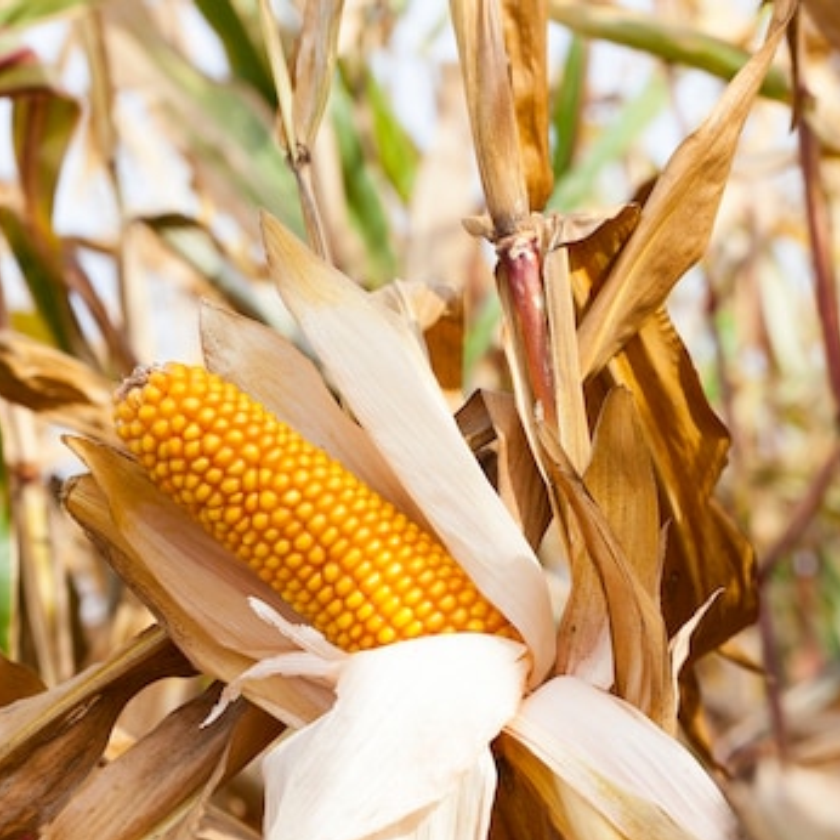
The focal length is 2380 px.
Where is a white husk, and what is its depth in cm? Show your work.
Location: (413, 430)
Endpoints: (268, 217), (554, 644)
Apparent span = √((554 − 268)² + (644 − 217)²) = 514 px
True span ≈ 18.1 cm
Distance = focal length × true span / apparent span = 2380 × 18.1 / 514 = 83.8 cm
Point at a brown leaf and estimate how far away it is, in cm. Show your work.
Location: (688, 486)
Endpoints: (651, 316), (722, 642)
Apparent span = √((722 − 651)² + (642 − 316)²) = 334 px
True span ≈ 13.3 cm
Distance = focal length × true span / apparent span = 2380 × 13.3 / 334 = 94.8 cm
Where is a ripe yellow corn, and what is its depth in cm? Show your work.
Location: (297, 515)
Endpoints: (122, 389), (515, 637)
Apparent span = √((515 − 122)² + (637 − 389)²) = 465 px
True span ≈ 16.1 cm
Distance = focal length × true span / apparent span = 2380 × 16.1 / 465 = 82.4 cm
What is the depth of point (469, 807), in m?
0.773
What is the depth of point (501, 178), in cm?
85.0
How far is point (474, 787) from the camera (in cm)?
77.4
